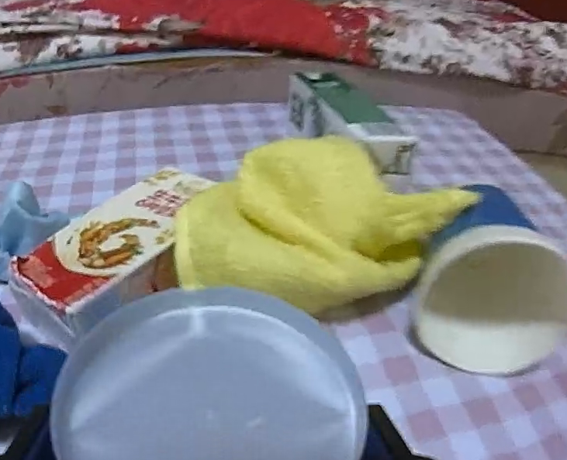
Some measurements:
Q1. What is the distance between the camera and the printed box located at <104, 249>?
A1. 7.6 inches

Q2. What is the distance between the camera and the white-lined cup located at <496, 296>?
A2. 7.5 inches

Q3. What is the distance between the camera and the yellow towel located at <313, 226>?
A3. 7.9 inches

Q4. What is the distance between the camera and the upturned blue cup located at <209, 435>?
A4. 3.4 inches

